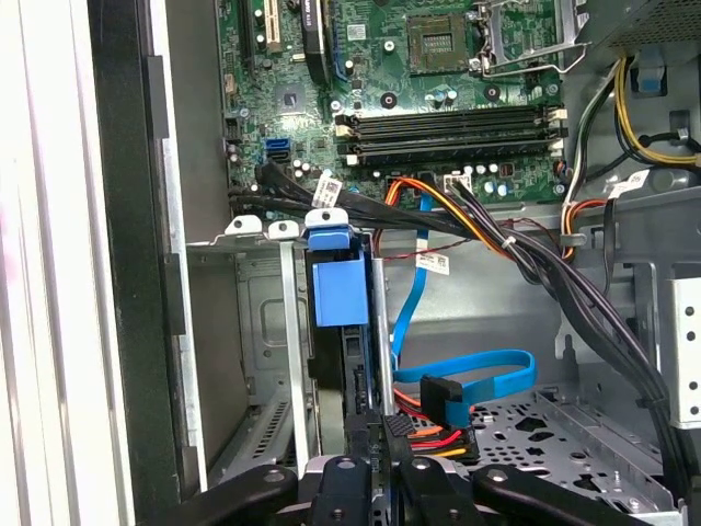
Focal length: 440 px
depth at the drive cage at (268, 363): 13 inches
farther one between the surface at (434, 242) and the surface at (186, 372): The surface at (434, 242)
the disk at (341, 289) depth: 7 inches
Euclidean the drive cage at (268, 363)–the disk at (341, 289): 7 inches
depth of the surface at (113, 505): 7 inches
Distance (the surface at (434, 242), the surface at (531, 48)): 7 inches
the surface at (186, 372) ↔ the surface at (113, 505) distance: 2 inches
